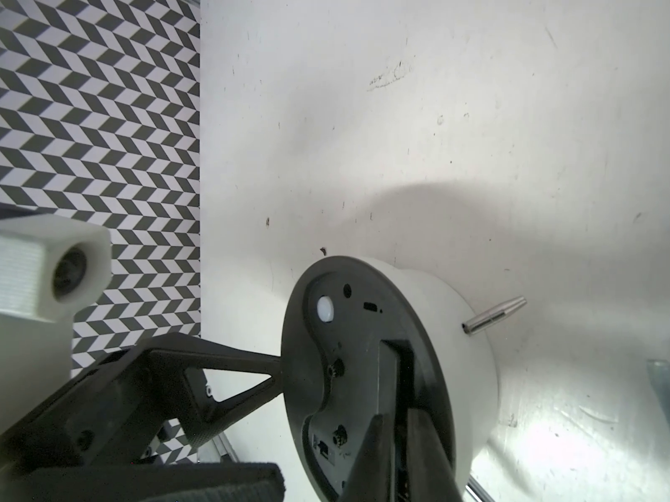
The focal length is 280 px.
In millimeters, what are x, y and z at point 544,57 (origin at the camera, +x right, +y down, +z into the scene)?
(85, -74, 106)

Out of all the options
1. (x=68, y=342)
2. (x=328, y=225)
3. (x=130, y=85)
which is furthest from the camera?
(x=130, y=85)

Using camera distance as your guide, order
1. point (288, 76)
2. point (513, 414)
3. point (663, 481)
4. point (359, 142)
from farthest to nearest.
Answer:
point (288, 76), point (359, 142), point (513, 414), point (663, 481)

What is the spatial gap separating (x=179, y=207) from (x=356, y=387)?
55.7cm

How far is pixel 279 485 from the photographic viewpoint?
0.110 m

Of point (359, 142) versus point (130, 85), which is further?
point (130, 85)

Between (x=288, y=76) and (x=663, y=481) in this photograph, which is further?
(x=288, y=76)

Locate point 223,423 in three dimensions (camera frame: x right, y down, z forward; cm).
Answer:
(-6.6, 9.8, 17.9)

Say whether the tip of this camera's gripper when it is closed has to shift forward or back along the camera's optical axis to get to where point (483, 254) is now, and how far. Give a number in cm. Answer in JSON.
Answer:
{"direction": "forward", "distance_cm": 3.1}

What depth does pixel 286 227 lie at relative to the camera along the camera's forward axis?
27.6 centimetres

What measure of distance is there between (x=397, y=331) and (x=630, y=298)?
0.080 metres

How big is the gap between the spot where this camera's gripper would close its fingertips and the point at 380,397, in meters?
0.006

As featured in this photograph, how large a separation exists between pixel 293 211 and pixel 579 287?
0.219m

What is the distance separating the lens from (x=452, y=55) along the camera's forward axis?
139mm

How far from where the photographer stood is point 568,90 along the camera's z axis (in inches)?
3.87

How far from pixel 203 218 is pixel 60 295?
429 mm

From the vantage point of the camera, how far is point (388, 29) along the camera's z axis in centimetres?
17.6

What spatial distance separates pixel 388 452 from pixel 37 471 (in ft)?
0.394

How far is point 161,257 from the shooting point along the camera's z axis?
0.566m

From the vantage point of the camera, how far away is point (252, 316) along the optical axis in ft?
1.132

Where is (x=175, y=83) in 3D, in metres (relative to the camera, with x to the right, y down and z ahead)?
(-0.277, -0.276, 0.544)

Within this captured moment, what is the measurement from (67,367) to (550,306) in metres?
0.207

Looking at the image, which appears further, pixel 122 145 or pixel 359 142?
pixel 122 145

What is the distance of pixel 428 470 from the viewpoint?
0.058 m

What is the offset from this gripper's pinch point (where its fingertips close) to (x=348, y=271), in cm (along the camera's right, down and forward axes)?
(-0.7, -4.4, 2.6)

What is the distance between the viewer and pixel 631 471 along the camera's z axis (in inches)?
3.21

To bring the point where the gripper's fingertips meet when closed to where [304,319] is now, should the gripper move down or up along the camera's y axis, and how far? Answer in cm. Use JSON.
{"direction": "up", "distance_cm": 2.0}
